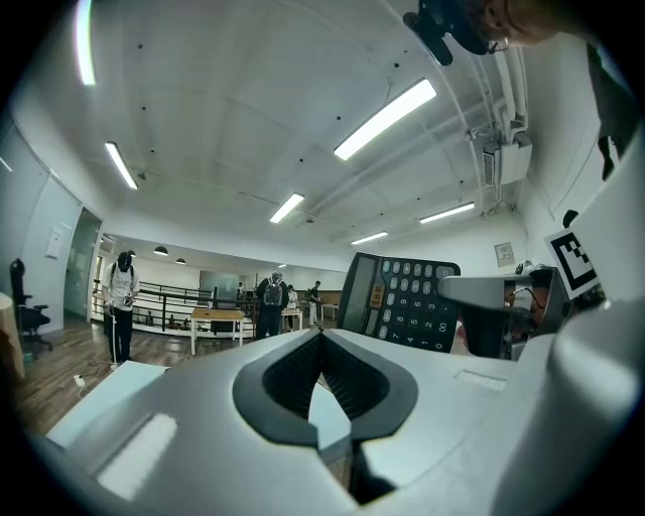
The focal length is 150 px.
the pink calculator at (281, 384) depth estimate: not found
